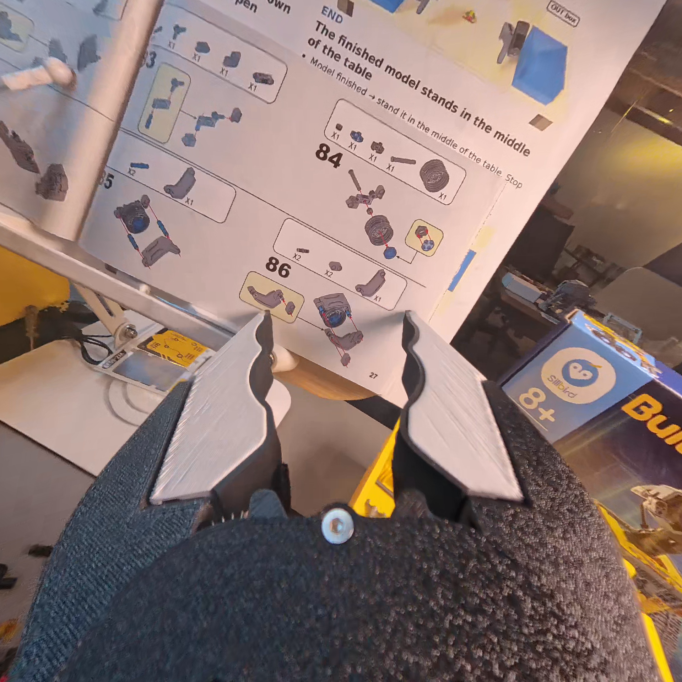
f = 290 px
Query: Point (x=560, y=285) and point (x=364, y=351): distance (meters)? Roughly is fine.
Result: Close to 1.5 metres.
Query: When you look at this picture and think about how far things are from the camera, which would you say is nearer, point (x=301, y=297) or point (x=498, y=285)?
Result: Should be point (x=301, y=297).
Query: Which is the more faraway one, point (x=282, y=89) or point (x=560, y=285)?
Result: Point (x=560, y=285) is deeper.
